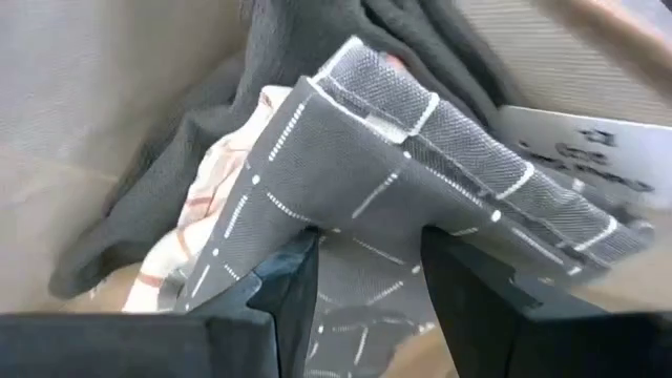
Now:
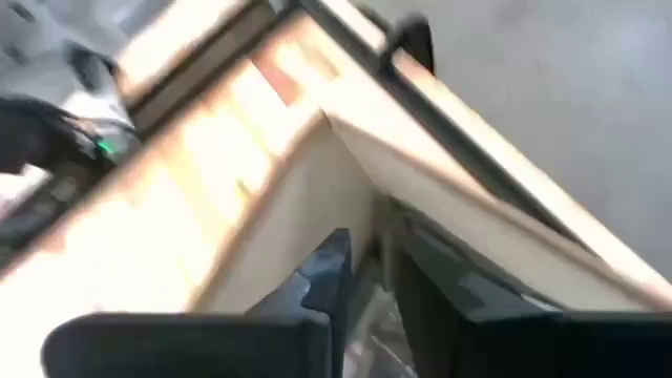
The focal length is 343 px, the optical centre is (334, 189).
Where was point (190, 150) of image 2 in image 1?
out of view
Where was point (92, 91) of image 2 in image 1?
out of view
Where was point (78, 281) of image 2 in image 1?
out of view
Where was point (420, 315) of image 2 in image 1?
on the gripper
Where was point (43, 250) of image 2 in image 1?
out of view
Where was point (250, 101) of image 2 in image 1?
out of view
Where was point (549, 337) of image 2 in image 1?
on the gripper
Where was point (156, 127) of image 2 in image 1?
out of view
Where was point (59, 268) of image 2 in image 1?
out of view
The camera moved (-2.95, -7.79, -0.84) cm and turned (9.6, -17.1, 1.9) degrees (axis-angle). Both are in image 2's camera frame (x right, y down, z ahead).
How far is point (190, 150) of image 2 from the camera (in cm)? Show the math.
Same point in image 1: out of view, so can't triangulate
Depth ≈ 44.0 cm
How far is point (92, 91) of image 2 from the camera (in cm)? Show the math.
Same point in image 1: out of view, so can't triangulate
Depth ≈ 49.1 cm
